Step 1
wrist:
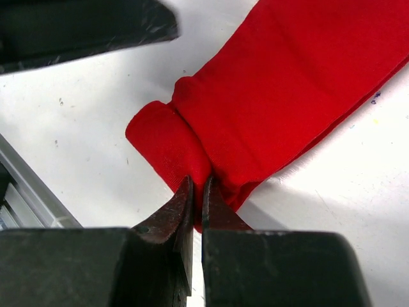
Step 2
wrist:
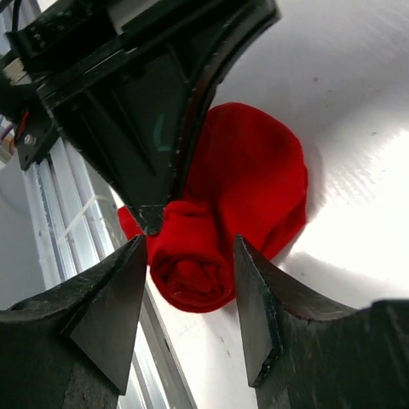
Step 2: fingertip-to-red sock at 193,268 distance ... 1.1 cm
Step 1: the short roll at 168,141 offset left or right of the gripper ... left 2.0 cm
